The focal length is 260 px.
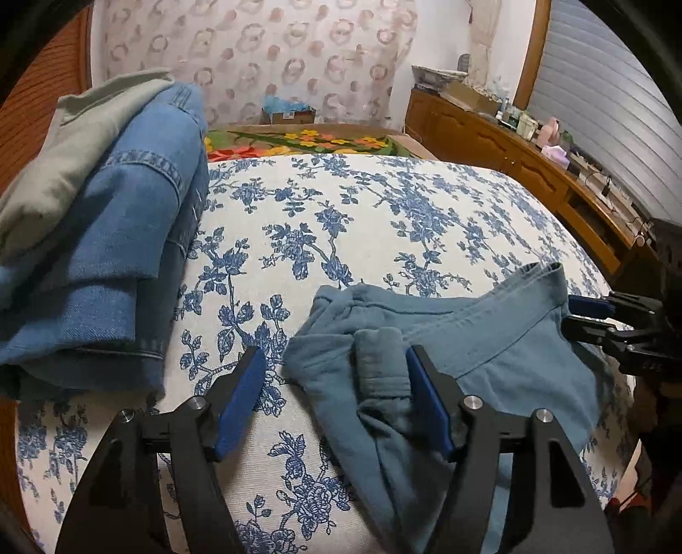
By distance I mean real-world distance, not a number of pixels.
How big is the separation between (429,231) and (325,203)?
0.338 ft

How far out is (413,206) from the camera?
26.6 centimetres

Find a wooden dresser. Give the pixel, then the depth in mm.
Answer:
(533, 166), 1067 mm

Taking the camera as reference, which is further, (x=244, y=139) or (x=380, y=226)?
(x=244, y=139)

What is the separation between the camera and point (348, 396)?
113 mm

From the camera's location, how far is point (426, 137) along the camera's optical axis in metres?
1.859

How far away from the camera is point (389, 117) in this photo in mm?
1964

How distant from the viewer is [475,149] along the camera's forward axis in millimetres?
1437

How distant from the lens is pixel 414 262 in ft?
0.688

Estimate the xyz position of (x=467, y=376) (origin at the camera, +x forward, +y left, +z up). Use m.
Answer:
(0.131, -0.076, -0.051)

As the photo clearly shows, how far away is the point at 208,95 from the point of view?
1403 mm

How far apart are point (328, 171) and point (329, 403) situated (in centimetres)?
26.0

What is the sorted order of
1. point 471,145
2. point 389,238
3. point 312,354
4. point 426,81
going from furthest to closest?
point 426,81 → point 471,145 → point 389,238 → point 312,354

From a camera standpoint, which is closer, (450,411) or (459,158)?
(450,411)

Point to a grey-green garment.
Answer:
(73, 158)

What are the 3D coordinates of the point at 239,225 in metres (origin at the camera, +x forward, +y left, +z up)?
(0.211, 0.081, 0.052)

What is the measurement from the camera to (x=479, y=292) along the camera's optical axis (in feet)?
0.650

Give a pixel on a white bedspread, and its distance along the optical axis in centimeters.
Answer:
(362, 239), 21.9 centimeters

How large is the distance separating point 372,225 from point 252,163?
0.175 m

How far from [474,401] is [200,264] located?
0.620ft
